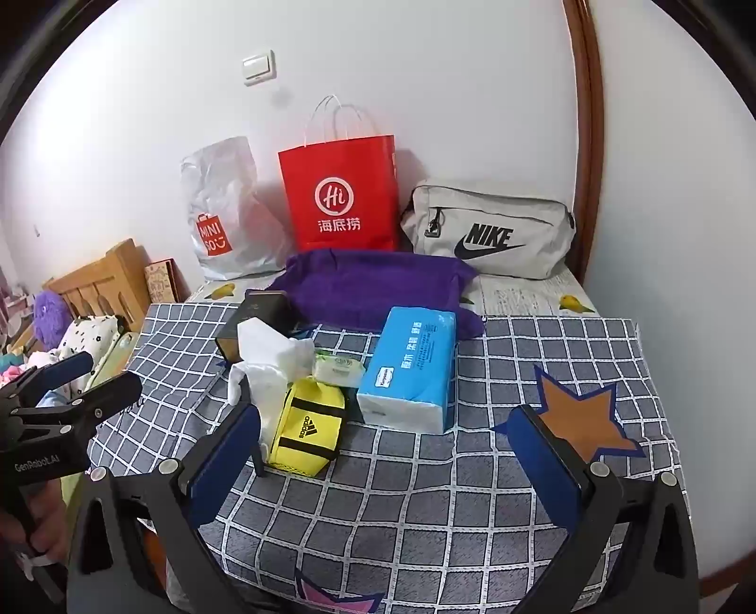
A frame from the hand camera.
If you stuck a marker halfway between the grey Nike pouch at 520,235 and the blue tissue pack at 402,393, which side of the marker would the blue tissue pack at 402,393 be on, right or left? Left
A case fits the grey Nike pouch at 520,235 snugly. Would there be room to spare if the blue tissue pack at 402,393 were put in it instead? Yes
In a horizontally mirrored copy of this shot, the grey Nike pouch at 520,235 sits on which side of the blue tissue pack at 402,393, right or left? Left
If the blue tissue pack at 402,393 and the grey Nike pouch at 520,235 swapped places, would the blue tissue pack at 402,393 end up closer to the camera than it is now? No
